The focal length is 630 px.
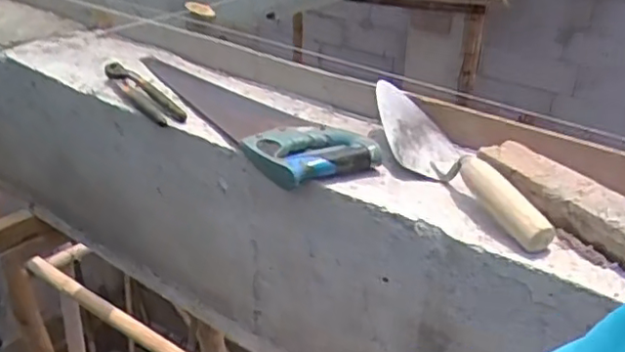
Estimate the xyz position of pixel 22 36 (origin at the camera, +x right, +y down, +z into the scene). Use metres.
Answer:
(-0.526, -0.253, 1.142)

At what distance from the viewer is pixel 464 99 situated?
756mm

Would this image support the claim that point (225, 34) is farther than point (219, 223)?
Yes

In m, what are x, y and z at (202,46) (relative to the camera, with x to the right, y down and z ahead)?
(-0.179, -0.210, 1.022)

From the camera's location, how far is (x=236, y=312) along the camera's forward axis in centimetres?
91.5

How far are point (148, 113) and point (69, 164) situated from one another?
0.842 feet

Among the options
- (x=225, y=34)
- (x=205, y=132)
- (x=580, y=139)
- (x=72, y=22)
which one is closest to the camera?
(x=580, y=139)

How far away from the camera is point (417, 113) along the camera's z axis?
31.13 inches

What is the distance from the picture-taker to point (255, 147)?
2.415ft

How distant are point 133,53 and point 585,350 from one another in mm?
930

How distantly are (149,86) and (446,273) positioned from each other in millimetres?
513

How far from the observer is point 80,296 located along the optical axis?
2296mm

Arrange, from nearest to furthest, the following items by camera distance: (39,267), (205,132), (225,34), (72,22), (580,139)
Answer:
(580,139) → (205,132) → (225,34) → (72,22) → (39,267)

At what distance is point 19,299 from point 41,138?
106.2cm

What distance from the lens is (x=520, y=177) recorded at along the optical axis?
66.6 centimetres

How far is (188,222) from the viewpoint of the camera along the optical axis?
2.988ft

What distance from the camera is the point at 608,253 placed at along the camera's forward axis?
59.0 cm

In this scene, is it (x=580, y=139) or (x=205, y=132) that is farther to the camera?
(x=205, y=132)

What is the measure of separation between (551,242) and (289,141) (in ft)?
1.033

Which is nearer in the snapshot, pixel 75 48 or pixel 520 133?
pixel 520 133

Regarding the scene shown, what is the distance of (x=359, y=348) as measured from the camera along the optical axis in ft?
2.557

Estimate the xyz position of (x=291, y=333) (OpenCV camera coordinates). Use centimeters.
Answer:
(-2.8, 21.3, 85.0)

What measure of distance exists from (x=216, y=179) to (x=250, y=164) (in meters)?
0.088
